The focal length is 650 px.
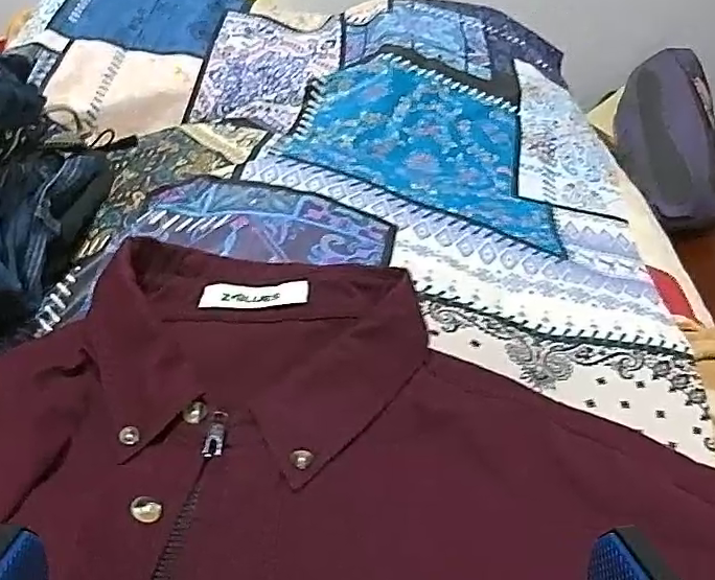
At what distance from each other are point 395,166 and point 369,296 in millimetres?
222

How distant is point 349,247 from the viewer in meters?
0.42

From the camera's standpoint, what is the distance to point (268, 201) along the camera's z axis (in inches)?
17.62

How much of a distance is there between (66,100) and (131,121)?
7.7cm

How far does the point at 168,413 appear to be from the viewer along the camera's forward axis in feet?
0.99

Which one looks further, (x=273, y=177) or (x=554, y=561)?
(x=273, y=177)

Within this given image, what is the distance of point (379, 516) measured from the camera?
0.869ft

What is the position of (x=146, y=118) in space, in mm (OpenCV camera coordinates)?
(-221, -187, 646)

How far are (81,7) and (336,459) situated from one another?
0.68m

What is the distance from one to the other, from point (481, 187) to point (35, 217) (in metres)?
0.39

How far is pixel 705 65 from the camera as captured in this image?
4.934 ft

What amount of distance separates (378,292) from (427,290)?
0.218ft

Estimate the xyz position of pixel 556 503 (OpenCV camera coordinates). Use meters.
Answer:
(0.095, 0.098, 0.281)

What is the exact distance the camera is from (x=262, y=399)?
0.31 metres

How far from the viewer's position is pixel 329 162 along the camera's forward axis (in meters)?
0.51

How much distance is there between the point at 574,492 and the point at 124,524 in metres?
0.21

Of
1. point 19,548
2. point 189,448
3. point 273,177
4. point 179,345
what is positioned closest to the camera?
point 19,548

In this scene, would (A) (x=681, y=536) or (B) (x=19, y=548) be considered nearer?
(B) (x=19, y=548)

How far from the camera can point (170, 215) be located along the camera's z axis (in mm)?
440

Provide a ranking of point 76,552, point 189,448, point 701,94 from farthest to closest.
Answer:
point 701,94 > point 189,448 > point 76,552

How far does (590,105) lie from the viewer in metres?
1.60

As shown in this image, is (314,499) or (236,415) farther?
(236,415)

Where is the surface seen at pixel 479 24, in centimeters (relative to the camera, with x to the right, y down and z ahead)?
(16.5, -35.6, 80.1)
